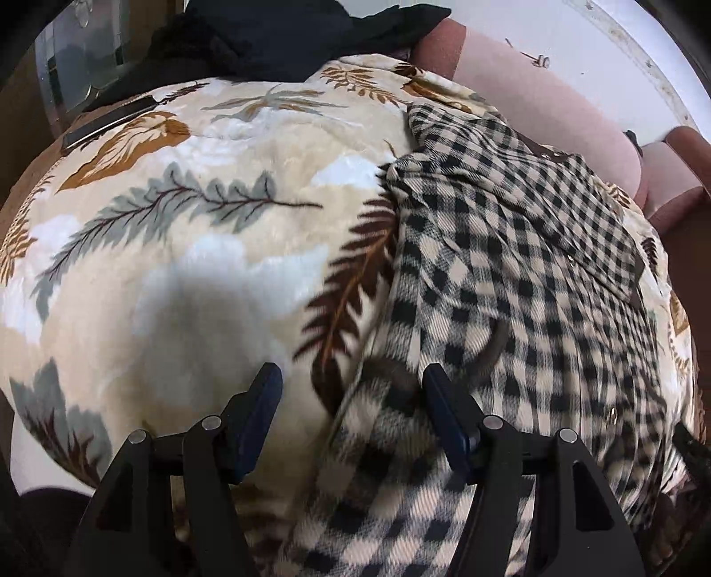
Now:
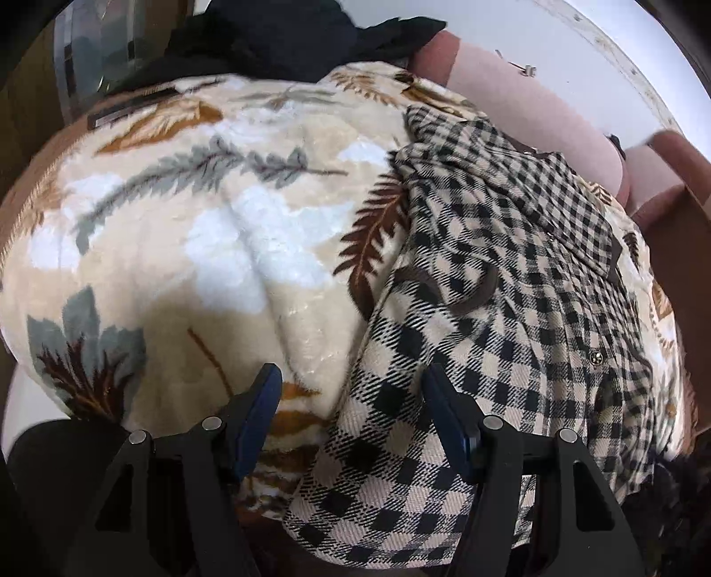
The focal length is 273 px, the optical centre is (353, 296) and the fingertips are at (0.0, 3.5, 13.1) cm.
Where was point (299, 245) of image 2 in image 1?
[253, 319]
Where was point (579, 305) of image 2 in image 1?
[599, 353]
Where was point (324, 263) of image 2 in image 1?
[283, 344]
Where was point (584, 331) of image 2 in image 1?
[601, 387]
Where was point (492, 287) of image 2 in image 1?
[499, 356]
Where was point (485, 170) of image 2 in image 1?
[499, 184]
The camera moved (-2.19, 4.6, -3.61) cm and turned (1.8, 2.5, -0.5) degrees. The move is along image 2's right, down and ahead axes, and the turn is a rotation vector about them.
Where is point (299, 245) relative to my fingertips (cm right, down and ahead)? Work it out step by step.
Match in image 1: (253, 319)
Lens distortion: small
Corrected for the turn = (253, 319) rotated by (-1.8, -2.5, 0.5) degrees = (239, 327)
Parallax in y = 327 - 245 = 82 px
Pixels from centre = 327 - 296 = 31 px
Depth = (focal length * move down - pixels from centre * move ahead) / parallax = (273 * 4.6 - 31 * (-3.61)) / 82 = (1255.8 - (-111.91)) / 82 = 1367.71 / 82 = 16.7 cm
Right of the camera = (x - centre x) * depth / focal length = (299 - 353) * 16.7 / 273 = -3.3 cm
Down from the camera = (y - centre y) * depth / focal length = (245 - 296) * 16.7 / 273 = -3.1 cm
From the fingertips = (right, down, depth) - fingertips = (-3.3, -3.1, 16.7) - (0.0, 3.5, 13.1) = (-3.3, -6.6, 3.6) cm
If I closed now, would that point be between the fingertips? no
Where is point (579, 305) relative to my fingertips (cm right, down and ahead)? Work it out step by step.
Match in image 1: (599, 353)
Lens distortion: too large to triangulate
Estimated depth: about 19.8 cm
Right of the camera: about 22.0 cm
Down from the camera: about 0.9 cm
From the fingertips = (right, down, depth) - fingertips = (22.0, 0.9, 19.8) - (0.0, 3.5, 13.1) = (22.0, -2.6, 6.7) cm
If I closed now, would that point be between the fingertips? no
